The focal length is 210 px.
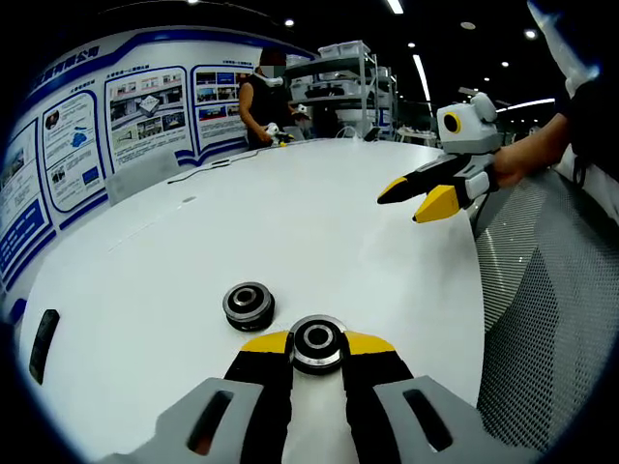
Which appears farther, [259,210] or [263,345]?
[259,210]

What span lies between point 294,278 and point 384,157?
0.74m

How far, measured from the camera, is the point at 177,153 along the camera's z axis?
1.70 m

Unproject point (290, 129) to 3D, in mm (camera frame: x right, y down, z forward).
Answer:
(-195, -896, 1527)

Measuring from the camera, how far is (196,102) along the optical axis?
1.63 metres

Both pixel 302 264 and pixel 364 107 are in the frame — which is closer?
pixel 302 264

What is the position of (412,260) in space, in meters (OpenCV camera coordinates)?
(0.113, 0.027, 0.215)

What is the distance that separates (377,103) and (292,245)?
118.42 inches

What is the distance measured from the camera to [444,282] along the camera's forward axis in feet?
0.59

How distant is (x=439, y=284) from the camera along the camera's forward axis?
0.582ft

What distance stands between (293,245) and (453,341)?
20.7cm

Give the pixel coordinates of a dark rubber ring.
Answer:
[250, 324]

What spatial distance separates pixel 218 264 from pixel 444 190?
256 mm

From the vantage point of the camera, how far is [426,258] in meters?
0.21

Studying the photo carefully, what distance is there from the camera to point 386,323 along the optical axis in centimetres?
15.0

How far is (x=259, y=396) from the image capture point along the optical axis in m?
0.05

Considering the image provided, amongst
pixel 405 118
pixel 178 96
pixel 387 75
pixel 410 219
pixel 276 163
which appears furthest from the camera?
pixel 405 118

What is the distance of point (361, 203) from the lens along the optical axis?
35.5 centimetres
